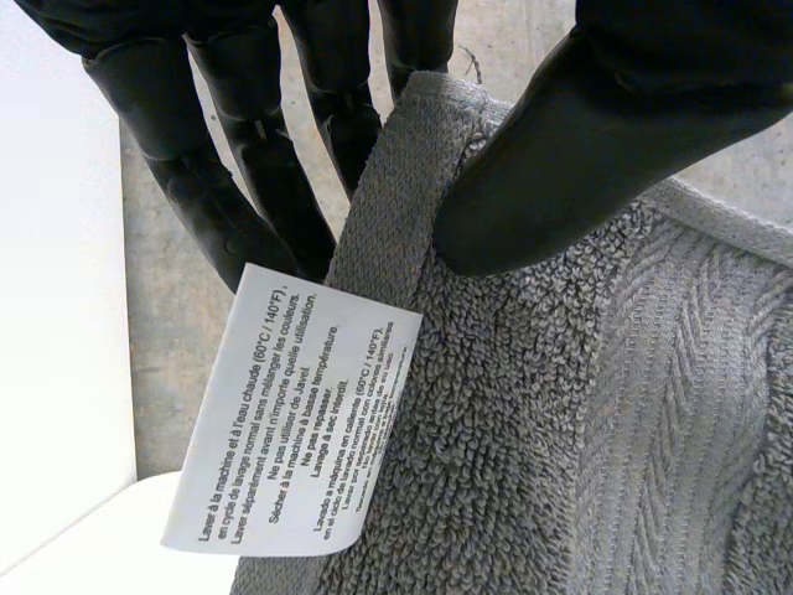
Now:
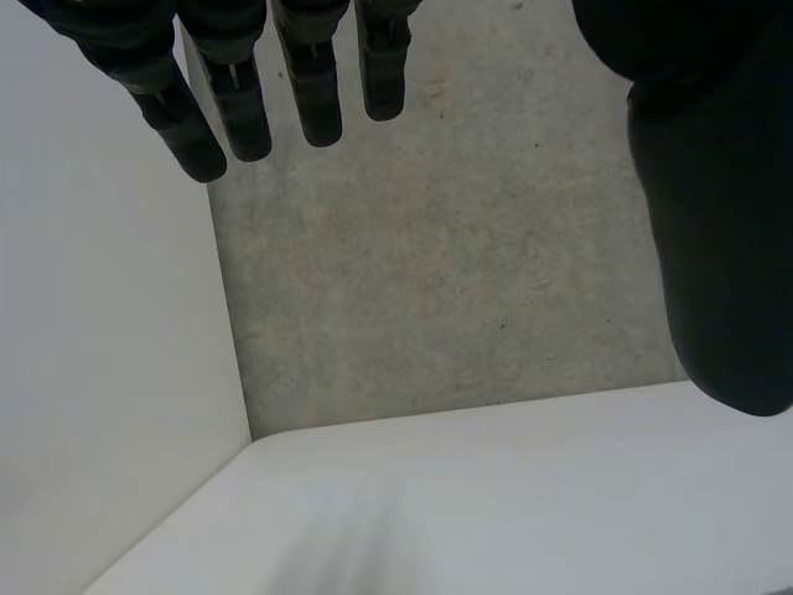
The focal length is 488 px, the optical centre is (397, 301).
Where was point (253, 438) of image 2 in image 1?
[138, 477]
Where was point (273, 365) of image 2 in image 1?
[170, 401]
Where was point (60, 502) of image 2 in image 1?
out of view
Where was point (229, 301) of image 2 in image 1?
[132, 332]
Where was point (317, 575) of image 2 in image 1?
out of view
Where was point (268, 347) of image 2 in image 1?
[167, 383]
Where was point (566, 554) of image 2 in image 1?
out of view
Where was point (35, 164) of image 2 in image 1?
out of view
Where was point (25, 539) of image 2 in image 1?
out of view
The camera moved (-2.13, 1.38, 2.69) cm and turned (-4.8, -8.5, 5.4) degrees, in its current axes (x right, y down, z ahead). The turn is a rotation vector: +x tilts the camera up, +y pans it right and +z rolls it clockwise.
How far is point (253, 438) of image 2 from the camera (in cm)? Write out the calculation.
In image 1: (138, 477)
Lens distortion: small
Without the rotation = (138, 477) rotated by (4.8, 8.5, -5.4) degrees = (244, 441)
Shift in x = 244 - 253 = -9 px, too small to triangulate
Depth by eye: about 67.2 cm
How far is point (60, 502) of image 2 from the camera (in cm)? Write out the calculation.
In image 1: out of view, so can't triangulate
Depth by eye: about 34.1 cm
